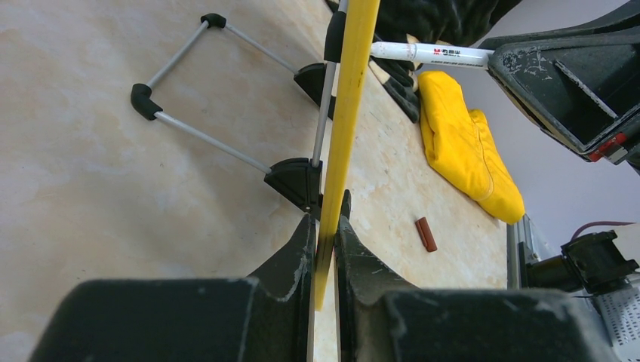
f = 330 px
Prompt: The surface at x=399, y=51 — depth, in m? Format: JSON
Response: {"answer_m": 0.17}

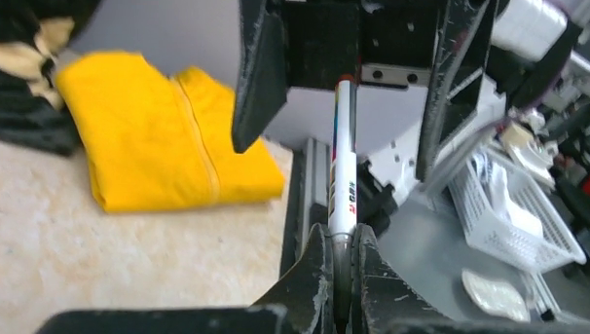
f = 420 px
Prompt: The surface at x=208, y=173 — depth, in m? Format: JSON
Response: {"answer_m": 0.57}

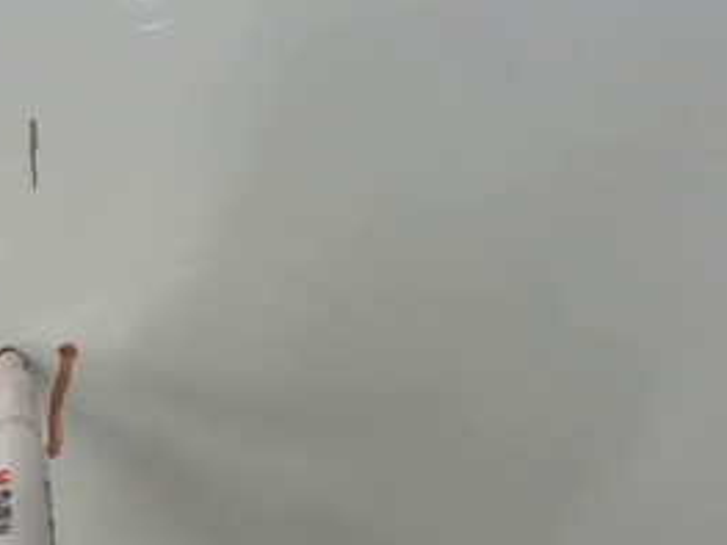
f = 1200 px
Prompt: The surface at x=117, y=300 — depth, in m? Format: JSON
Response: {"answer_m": 0.19}

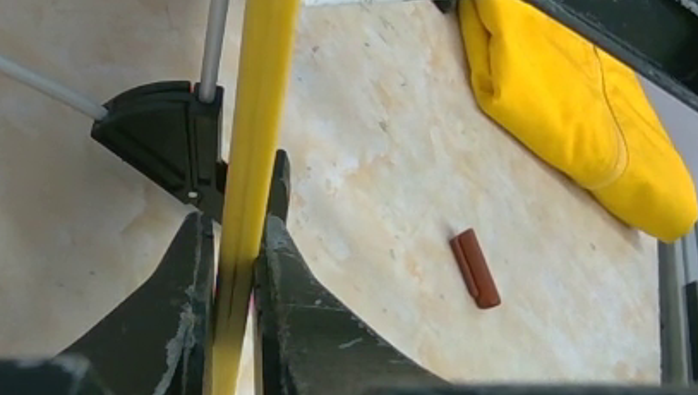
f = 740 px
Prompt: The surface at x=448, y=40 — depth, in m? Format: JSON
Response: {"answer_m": 0.57}

